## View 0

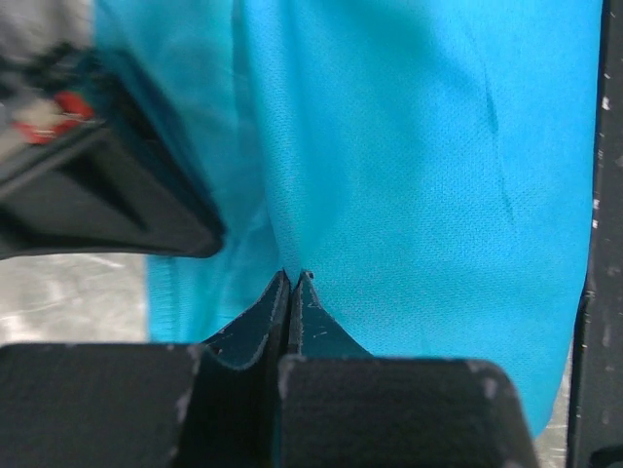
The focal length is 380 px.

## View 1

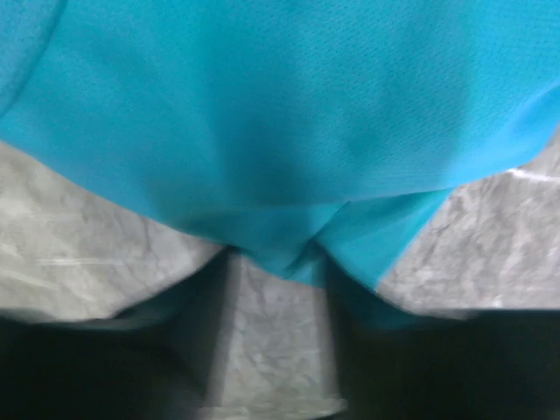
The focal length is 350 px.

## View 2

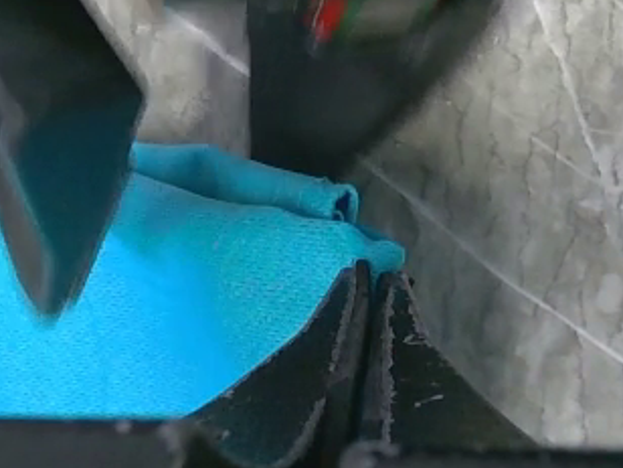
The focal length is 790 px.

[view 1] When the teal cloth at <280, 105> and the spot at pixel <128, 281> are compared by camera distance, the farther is the spot at pixel <128, 281>.
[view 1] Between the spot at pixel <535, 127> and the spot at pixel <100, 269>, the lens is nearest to the spot at pixel <535, 127>.
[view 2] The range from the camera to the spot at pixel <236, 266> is 0.172 m.
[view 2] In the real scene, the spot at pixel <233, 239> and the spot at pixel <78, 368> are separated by 0.070 m, point to point.
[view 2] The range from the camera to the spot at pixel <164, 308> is 0.193 m.
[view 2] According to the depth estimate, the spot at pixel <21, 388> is 0.222 m from the camera.
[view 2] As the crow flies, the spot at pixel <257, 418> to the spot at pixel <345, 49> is 0.120 m.
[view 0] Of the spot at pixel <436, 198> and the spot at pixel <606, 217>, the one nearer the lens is the spot at pixel <436, 198>.
